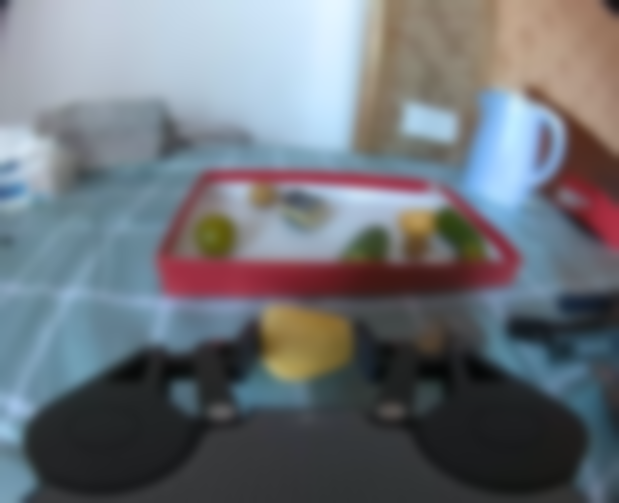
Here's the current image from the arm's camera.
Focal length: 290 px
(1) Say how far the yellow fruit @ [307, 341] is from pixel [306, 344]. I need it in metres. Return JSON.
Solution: {"result_m": 0.001}
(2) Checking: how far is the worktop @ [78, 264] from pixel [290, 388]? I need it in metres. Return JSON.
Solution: {"result_m": 0.218}
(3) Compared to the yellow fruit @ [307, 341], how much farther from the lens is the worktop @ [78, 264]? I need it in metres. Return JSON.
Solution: {"result_m": 0.071}
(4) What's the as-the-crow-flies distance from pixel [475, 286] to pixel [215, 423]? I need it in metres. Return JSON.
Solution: {"result_m": 0.242}
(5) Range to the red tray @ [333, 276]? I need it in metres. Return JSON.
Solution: {"result_m": 0.192}
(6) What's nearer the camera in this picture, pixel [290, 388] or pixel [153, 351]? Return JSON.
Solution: {"result": "pixel [153, 351]"}
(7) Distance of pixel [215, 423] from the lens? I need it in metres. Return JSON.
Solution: {"result_m": 0.056}
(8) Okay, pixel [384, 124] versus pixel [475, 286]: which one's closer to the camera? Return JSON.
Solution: {"result": "pixel [475, 286]"}
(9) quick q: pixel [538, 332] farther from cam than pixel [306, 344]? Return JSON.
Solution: {"result": true}
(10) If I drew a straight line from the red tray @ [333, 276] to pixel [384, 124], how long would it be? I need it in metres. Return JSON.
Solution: {"result_m": 0.620}
